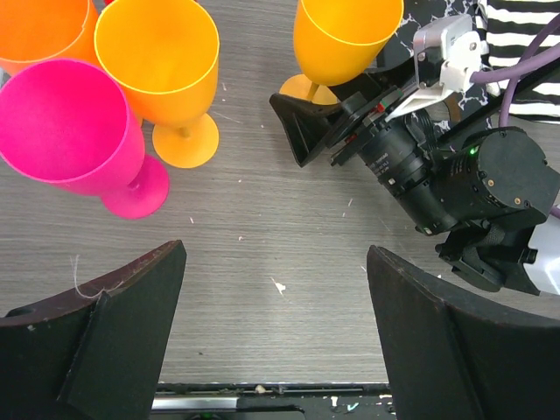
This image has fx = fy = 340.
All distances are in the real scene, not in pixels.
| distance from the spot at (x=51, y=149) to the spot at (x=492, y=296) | 48 cm |
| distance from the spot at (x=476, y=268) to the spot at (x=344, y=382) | 18 cm |
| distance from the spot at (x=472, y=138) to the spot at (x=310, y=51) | 14 cm |
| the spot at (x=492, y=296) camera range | 41 cm |
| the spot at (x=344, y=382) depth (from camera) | 37 cm |
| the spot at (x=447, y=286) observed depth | 10 cm |
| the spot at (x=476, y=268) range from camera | 30 cm |
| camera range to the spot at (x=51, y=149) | 26 cm |
